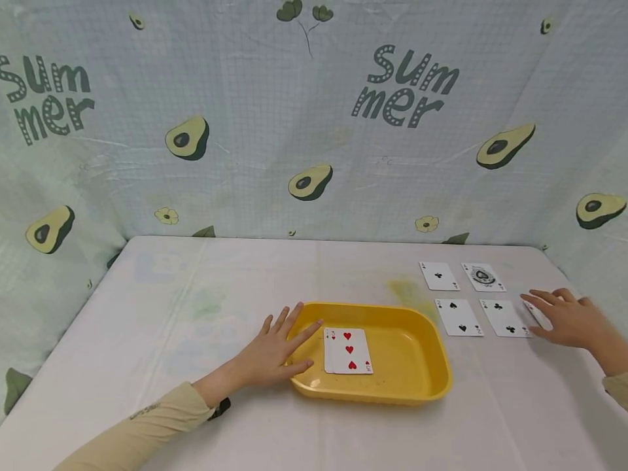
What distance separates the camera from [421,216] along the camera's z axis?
0.745 meters

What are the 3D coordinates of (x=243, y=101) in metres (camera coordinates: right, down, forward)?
(-0.125, -0.265, 0.550)

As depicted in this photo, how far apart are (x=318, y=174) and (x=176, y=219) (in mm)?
357

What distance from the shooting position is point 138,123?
561 mm

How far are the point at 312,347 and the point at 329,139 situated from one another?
425 millimetres

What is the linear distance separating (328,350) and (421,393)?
15.5 centimetres

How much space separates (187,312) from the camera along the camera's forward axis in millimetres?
583

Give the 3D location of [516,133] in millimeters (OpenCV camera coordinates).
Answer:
(376, -211, 621)

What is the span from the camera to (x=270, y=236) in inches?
30.39

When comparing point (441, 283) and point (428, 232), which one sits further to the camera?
point (428, 232)

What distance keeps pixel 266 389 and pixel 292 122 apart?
19.74 inches

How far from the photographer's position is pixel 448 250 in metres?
0.781

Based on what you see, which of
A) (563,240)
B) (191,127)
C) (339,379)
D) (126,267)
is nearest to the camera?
(339,379)

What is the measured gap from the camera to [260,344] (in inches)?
18.22

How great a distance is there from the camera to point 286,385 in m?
0.485

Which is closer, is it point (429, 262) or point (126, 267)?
point (126, 267)

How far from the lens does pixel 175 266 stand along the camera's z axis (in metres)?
0.671

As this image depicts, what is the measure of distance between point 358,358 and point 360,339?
3.9cm

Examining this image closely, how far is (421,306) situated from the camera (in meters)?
0.635

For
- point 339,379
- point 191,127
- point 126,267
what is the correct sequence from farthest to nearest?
point 126,267 → point 191,127 → point 339,379

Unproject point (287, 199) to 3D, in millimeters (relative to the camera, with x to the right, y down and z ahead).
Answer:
(-59, -88, 698)

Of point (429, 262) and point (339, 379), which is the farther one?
point (429, 262)

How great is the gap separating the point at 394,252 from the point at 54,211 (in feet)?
2.236
